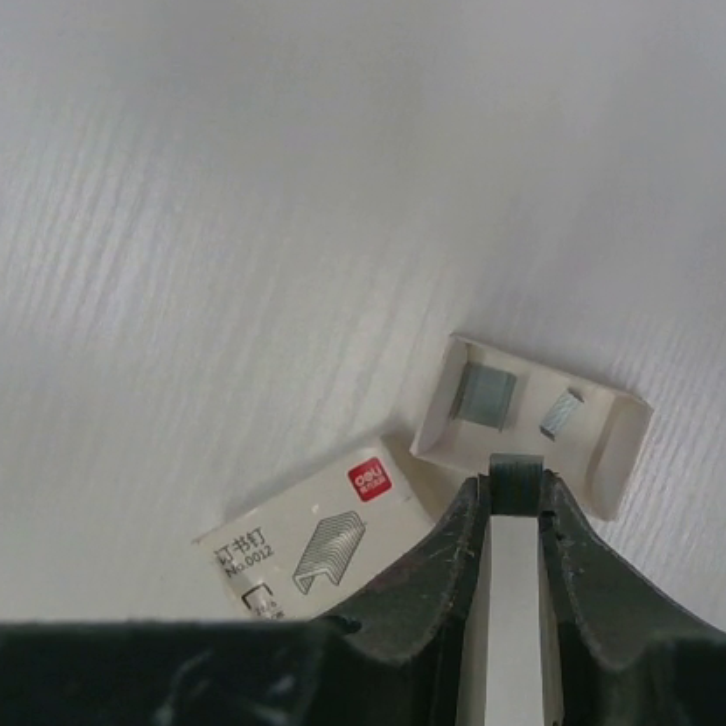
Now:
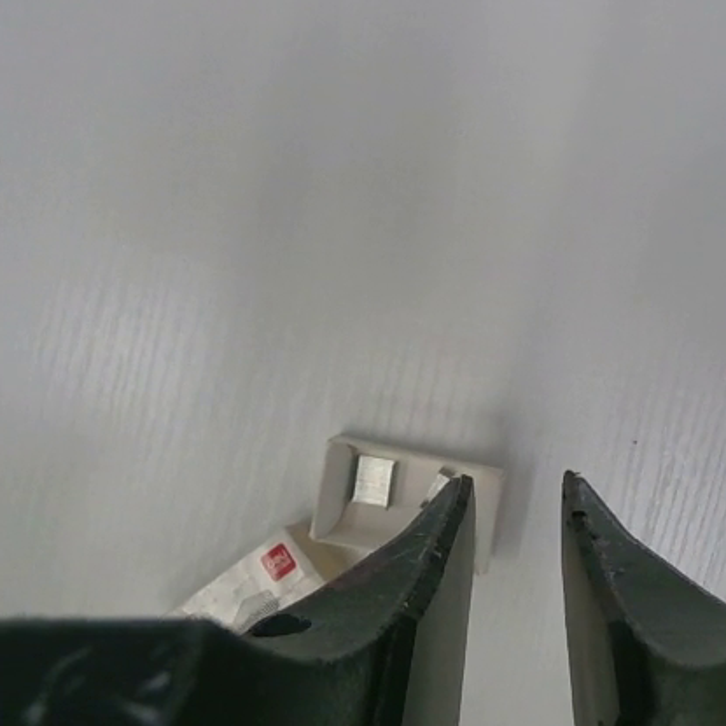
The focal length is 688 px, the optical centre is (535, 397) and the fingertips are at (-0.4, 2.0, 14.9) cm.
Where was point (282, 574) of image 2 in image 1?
[373, 494]
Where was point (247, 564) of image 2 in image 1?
[330, 480]
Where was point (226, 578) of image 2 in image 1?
[302, 495]
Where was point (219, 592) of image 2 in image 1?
[290, 511]
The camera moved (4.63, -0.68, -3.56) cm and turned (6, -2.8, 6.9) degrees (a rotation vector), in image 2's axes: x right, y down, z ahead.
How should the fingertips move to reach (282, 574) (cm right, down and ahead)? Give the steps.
Match in image 1: (373, 494)
Lens distortion: small
With the camera's turn undone = (373, 494) rotated by (-6, 2.8, -6.9) degrees = (422, 585)
Disparity in x = 422 − 282 = 140 px
Pixels from centre = 422 − 535 = -113 px
Depth = (focal length × move right − pixels from centre × move ahead) / disparity = (688 × 4.63 − (-113) × (-3.56)) / 140 = (3185.44 − 402.28) / 140 = 2783.16 / 140 = 19.9 cm
Right of the camera = (x − centre x) × depth / focal length = (282 − 535) × 19.9 / 688 = -7.3 cm
Down from the camera = (y − centre y) × depth / focal length = (574 − 397) × 19.9 / 688 = 5.1 cm
From the fingertips = (right, down, depth) − fingertips = (-7.3, 5.1, 19.9) − (-0.4, 2.0, 14.9) = (-6.9, 3.1, 5.0) cm
Between the fingers? no
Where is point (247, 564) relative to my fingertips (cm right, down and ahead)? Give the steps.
Match in image 1: (330, 480)
Lens distortion: small
With the camera's turn undone = (330, 480) rotated by (-6, 2.8, -6.9) degrees = (378, 575)
Disparity in x = 378 − 247 = 131 px
Pixels from centre = 378 − 535 = -157 px
Depth = (focal length × move right − pixels from centre × move ahead) / disparity = (688 × 4.63 − (-157) × (-3.56)) / 131 = (3185.44 − 558.92) / 131 = 2626.52 / 131 = 20.0 cm
Right of the camera = (x − centre x) × depth / focal length = (247 − 535) × 20.0 / 688 = -8.4 cm
Down from the camera = (y − centre y) × depth / focal length = (564 − 397) × 20.0 / 688 = 4.9 cm
From the fingertips = (right, down, depth) − fingertips = (-8.4, 4.9, 20.0) − (-0.4, 2.0, 14.9) = (-8.0, 2.9, 5.1) cm
Between the fingers? no
